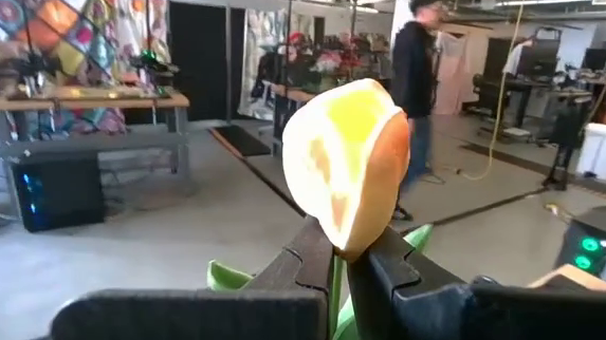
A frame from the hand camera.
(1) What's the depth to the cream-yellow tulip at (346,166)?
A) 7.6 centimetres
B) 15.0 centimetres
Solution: A
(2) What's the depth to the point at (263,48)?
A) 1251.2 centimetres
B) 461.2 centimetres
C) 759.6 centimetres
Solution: B
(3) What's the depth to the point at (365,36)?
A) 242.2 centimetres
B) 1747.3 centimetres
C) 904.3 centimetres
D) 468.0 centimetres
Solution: D
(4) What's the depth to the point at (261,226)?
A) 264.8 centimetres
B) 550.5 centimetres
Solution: A
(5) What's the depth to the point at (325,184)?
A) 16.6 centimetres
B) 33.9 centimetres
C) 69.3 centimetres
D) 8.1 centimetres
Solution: D
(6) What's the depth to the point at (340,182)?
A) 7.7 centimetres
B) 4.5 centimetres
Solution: A
